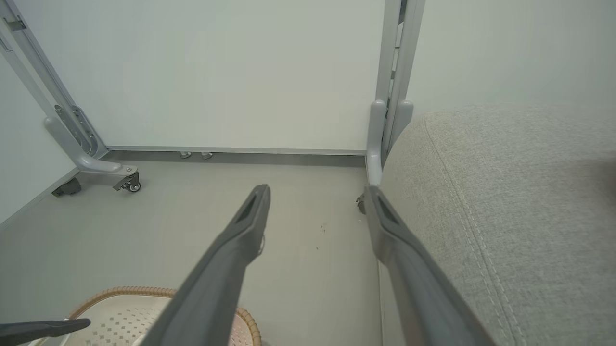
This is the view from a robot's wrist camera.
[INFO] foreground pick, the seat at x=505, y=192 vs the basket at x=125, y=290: seat
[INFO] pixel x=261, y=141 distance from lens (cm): 75.7
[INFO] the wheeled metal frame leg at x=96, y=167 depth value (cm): 73.5
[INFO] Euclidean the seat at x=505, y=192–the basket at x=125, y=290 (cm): 49.6
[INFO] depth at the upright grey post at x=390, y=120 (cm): 64.5
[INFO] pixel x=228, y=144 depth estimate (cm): 78.2
